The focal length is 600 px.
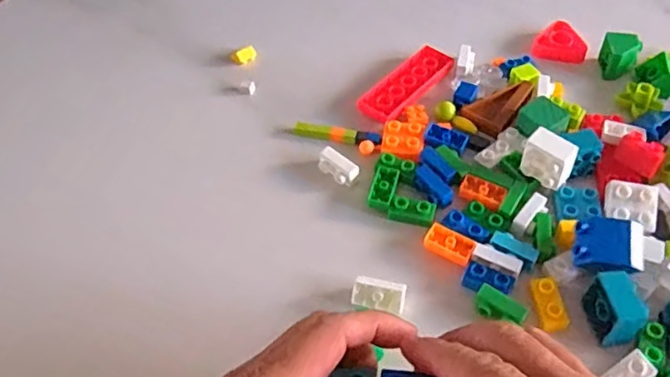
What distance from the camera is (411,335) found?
0.294m

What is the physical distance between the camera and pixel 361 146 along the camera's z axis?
1.521 feet

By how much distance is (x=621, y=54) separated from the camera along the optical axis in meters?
0.484

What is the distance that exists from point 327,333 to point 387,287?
0.350 ft

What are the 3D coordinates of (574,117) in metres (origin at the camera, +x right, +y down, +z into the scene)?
(0.191, -0.056, 0.453)

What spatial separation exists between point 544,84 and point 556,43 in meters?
0.066

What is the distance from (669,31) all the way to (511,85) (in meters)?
0.219

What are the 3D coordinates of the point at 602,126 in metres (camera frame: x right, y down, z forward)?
(0.212, -0.048, 0.449)

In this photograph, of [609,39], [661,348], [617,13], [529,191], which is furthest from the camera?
[617,13]

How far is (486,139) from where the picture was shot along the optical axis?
0.463 meters

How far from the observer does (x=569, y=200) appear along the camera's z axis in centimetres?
41.3

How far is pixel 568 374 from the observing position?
0.252 meters

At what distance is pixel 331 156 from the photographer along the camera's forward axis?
44.3 centimetres

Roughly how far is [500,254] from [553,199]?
0.064 m

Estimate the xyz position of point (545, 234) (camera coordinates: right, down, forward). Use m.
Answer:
(0.143, 0.031, 0.397)

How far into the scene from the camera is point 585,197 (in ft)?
1.371

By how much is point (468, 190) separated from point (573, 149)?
0.260 ft

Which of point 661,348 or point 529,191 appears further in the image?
point 529,191

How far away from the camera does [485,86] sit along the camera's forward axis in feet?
1.650

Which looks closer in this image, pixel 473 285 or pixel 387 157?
pixel 473 285

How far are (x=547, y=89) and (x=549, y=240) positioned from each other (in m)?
0.152

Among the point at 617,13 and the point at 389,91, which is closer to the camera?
the point at 389,91

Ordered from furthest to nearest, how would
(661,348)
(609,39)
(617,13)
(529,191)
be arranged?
(617,13), (609,39), (529,191), (661,348)
